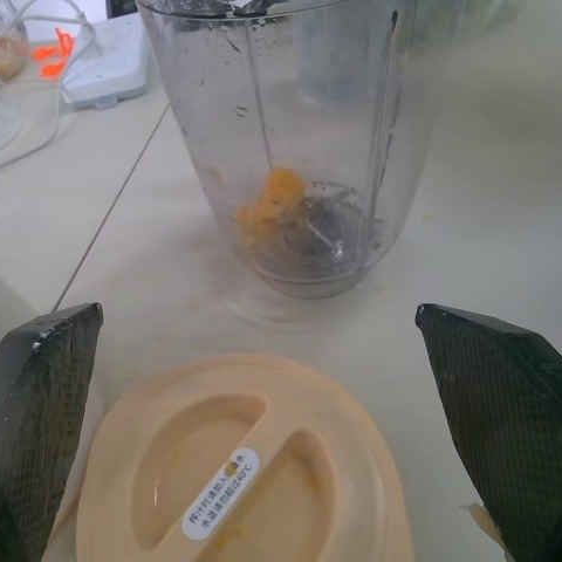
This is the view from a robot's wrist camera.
> If a printed copy of the photo were rotated by 180 degrees twice, where would the white power strip be, right or left? Answer in JSON.
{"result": "left"}
> Which way does the lid slide in the picture if it's pulled toward the white power strip, left or right? Answer in JSON.
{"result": "left"}
> Sorting objects by depth in ascending order, with depth measured from the camera, which comes last, the white power strip or the lid? Answer in JSON.
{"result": "the white power strip"}
> If the true camera distance of the lid were mistakenly recorded as the distance of the white power strip, would the recorded value for the white power strip be too high or too low? Answer in JSON.
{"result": "too low"}
